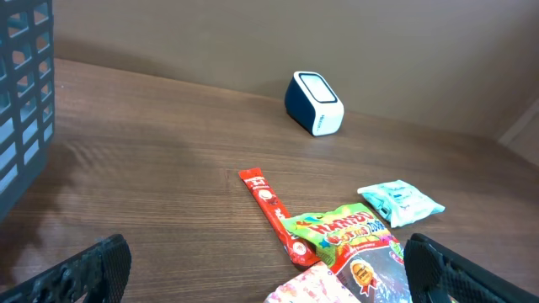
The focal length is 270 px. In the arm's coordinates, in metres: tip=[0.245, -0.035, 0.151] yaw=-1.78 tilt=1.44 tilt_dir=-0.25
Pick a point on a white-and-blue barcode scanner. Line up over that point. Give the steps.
White-and-blue barcode scanner: pixel (313, 104)
Going straight down, the gripper lands: below the image
Offset right in the image ≈ 0.120 m
Offset up in the image ≈ 0.421 m
Image right, in the arm's axes = (cos(yaw), sin(yaw)) = (cos(-1.78), sin(-1.78)) = (-0.208, -0.978)
Image up, in the arm's axes = (-sin(yaw), cos(yaw)) = (0.978, -0.208)
Move = offset right × image right + offset up × image up = 0.120 × (-0.208, -0.978) + 0.421 × (0.978, -0.208) = (0.387, -0.205) m
Goal = tip + move = (0.245, -0.035) + (0.387, -0.205) = (0.632, -0.240) m
Distance to move = √(0.387² + (-0.205)²) = 0.438 m
Already lined up (within 0.02 m)? 0.438 ≥ 0.02, so no
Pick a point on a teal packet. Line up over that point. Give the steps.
Teal packet: pixel (397, 200)
Going straight down, the gripper lands: below the image
Offset right in the image ≈ 0.236 m
Offset up in the image ≈ 0.228 m
Image right, in the arm's axes = (cos(yaw), sin(yaw)) = (cos(-1.78), sin(-1.78)) = (-0.208, -0.978)
Image up, in the arm's axes = (-sin(yaw), cos(yaw)) = (0.978, -0.208)
Move = offset right × image right + offset up × image up = 0.236 × (-0.208, -0.978) + 0.228 × (0.978, -0.208) = (0.174, -0.278) m
Goal = tip + move = (0.245, -0.035) + (0.174, -0.278) = (0.419, -0.313) m
Distance to move = √(0.174² + (-0.278)²) = 0.328 m
Already lined up (within 0.02 m)? 0.328 ≥ 0.02, so no
